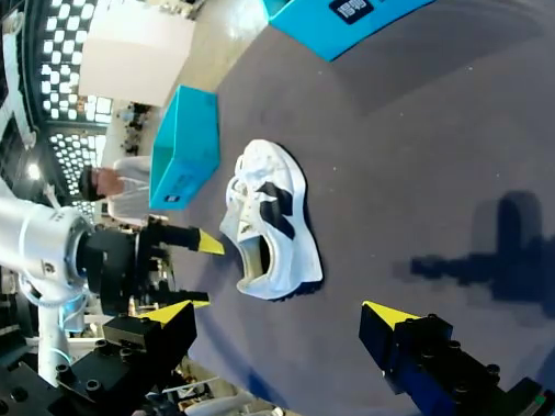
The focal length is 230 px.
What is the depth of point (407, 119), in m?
0.245
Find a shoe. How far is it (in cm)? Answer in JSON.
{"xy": [264, 223], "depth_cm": 32.3}
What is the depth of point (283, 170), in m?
0.370
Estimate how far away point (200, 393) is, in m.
2.774
